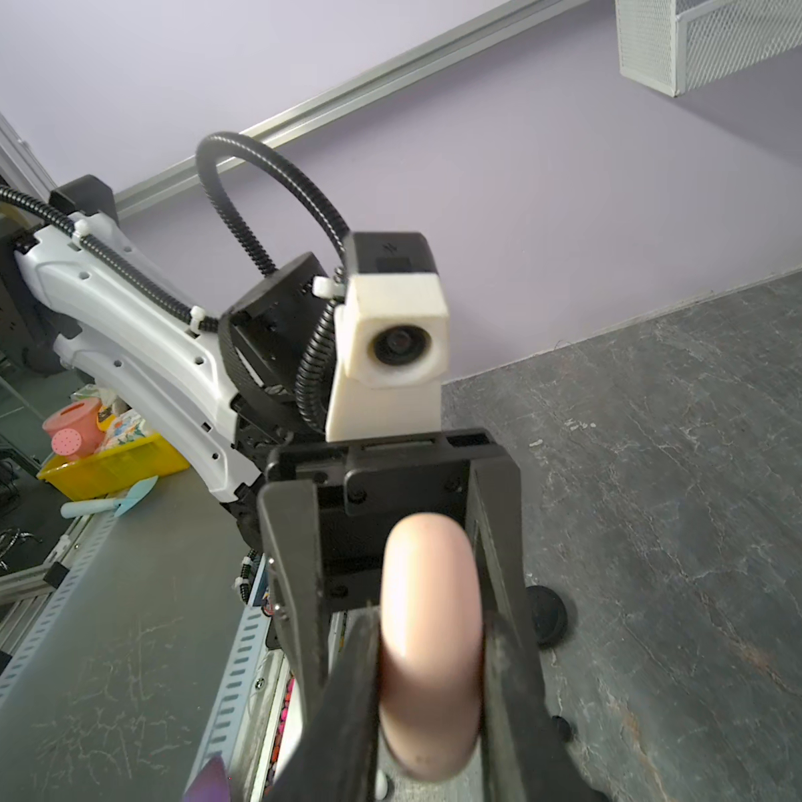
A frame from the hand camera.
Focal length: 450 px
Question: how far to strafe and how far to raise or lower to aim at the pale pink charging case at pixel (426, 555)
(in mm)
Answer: 1 mm right / 17 mm up

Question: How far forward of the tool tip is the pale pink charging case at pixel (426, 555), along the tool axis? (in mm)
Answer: 6 mm

